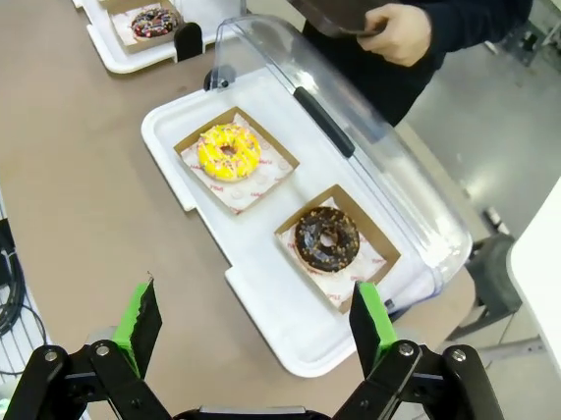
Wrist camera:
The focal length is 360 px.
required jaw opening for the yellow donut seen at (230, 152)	0.090 metres
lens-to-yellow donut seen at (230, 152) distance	0.535 metres
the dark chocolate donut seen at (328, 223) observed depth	0.475 metres
